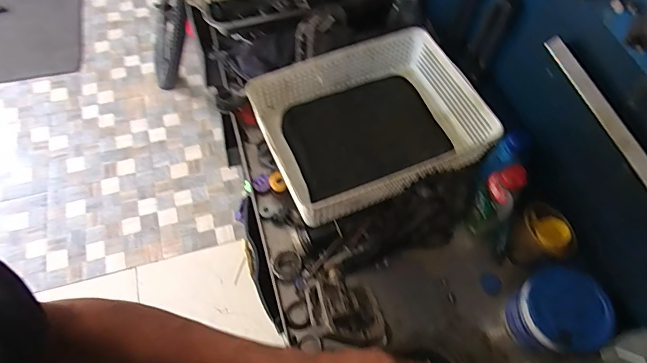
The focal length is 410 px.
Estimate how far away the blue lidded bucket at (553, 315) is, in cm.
55.0
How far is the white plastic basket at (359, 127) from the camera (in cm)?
66.4
